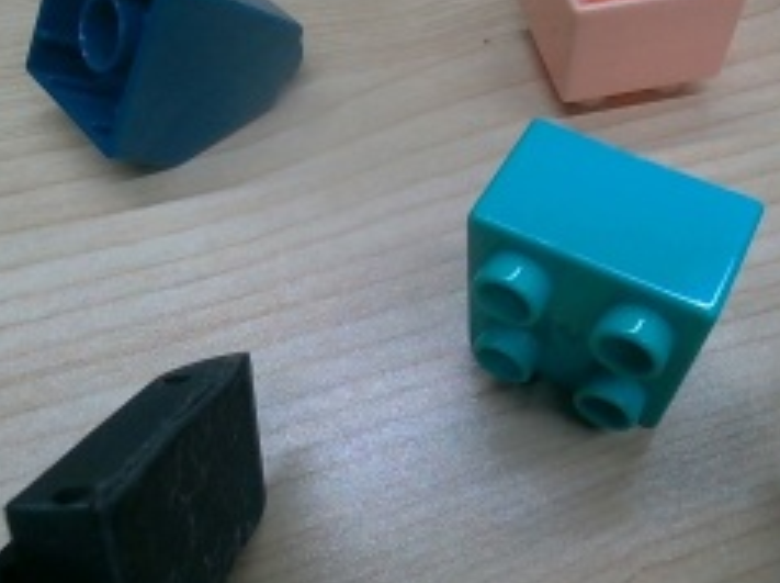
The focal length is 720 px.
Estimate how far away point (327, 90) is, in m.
0.14
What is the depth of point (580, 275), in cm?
8.5
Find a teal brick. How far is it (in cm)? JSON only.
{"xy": [613, 291], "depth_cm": 8.5}
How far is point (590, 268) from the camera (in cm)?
8.4
